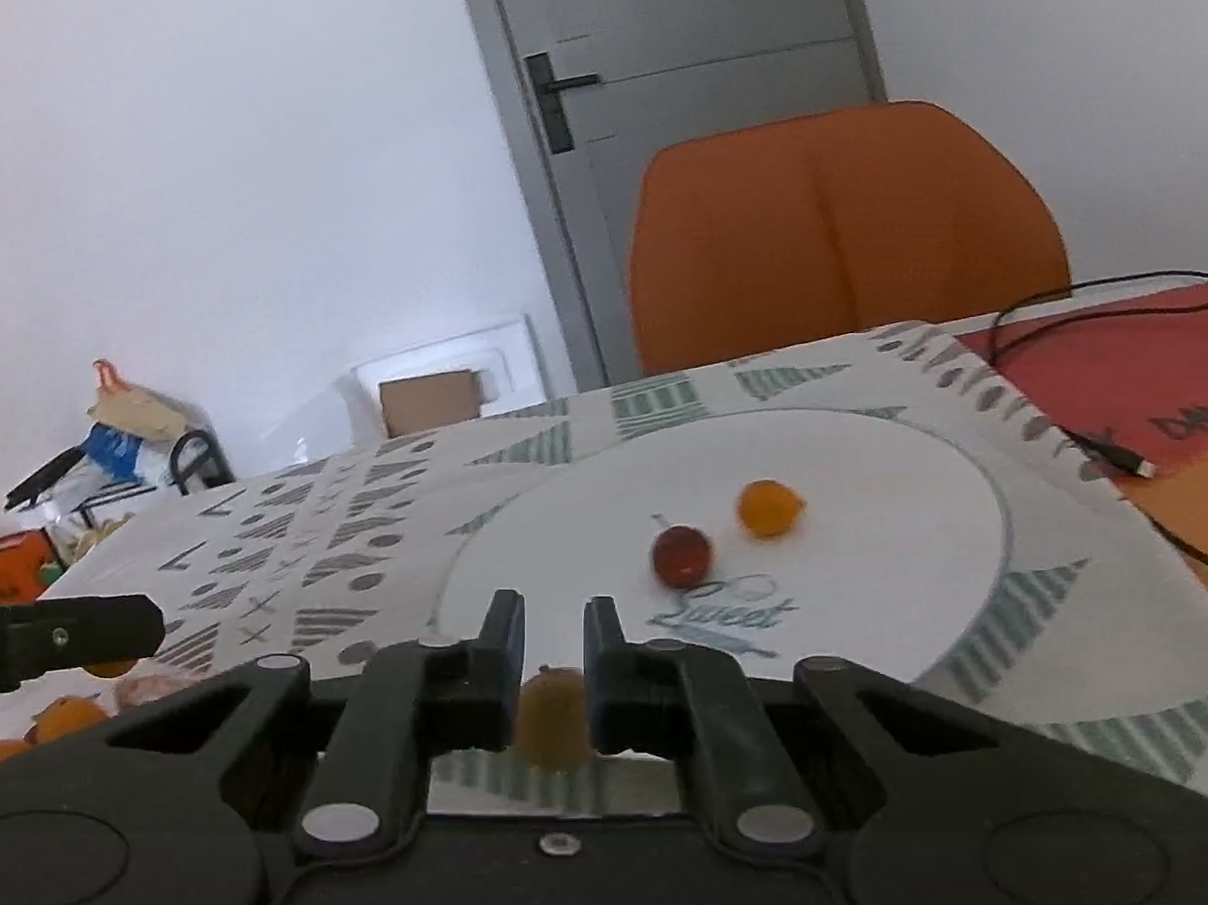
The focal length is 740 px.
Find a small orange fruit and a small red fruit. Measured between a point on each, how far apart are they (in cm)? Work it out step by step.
Small orange fruit: at (767, 509), depth ≈ 30.3 cm
Small red fruit: at (684, 554), depth ≈ 28.9 cm
Gap across the image ≈ 4.1 cm
Depth gap = 30.3 - 28.9 = 1.4 cm
Total distance = sqrt(gap across the image^2 + depth gap^2) = sqrt(4.1^2 + 1.4^2) = 4.3 cm
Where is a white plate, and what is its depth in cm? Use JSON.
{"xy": [888, 567], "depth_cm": 25.2}
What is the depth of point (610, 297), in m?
1.735
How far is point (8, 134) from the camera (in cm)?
162.4
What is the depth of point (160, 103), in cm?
160.3
